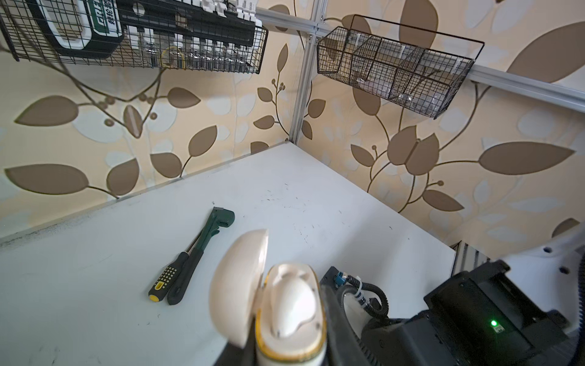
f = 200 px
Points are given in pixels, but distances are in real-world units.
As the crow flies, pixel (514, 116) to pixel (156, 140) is 90.1 cm.
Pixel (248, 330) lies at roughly 7.0 cm from the camera.
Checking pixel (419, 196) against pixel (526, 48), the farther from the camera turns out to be pixel (419, 196).
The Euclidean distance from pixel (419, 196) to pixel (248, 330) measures 77.4 cm.
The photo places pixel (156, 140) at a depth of 54.7 cm.
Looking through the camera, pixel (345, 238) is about 56.4 cm away.
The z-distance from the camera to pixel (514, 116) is 49.2 cm.
